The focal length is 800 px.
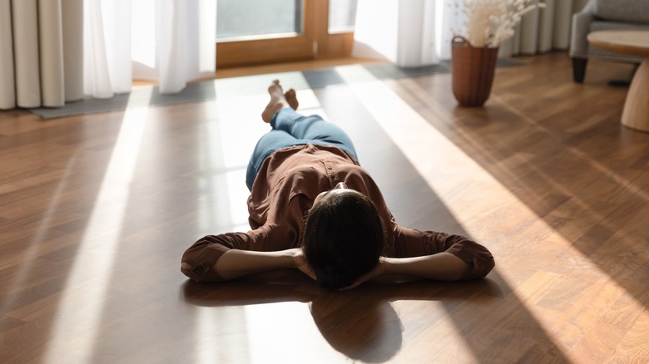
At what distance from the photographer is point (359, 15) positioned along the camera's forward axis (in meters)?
4.97

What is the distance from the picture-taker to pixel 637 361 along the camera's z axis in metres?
1.59

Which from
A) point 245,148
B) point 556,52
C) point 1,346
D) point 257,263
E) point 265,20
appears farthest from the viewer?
point 556,52

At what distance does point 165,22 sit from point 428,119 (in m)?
1.35

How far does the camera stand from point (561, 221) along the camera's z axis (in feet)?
7.84

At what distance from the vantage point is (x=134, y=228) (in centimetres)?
223

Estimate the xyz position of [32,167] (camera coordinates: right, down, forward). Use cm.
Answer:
(-100, -5, 271)

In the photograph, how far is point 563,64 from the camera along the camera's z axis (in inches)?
202

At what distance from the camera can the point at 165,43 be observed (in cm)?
387

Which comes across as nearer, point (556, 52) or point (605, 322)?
point (605, 322)

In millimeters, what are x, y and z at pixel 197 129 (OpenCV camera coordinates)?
(-526, -219, 3297)

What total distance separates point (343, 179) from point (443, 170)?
0.94 metres

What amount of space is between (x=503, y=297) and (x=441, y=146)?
4.55 ft

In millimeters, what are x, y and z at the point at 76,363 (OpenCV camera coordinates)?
(-478, 351, 1536)

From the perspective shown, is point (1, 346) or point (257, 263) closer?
point (1, 346)

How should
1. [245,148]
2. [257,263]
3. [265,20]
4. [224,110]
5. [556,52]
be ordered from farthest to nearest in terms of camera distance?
1. [556,52]
2. [265,20]
3. [224,110]
4. [245,148]
5. [257,263]

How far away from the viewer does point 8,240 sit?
2.09m

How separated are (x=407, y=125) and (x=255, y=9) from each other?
156 centimetres

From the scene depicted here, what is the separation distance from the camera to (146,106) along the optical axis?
3625mm

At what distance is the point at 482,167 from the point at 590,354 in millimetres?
1390

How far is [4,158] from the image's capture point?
9.17 ft

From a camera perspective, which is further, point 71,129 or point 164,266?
point 71,129

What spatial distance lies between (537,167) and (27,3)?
215cm
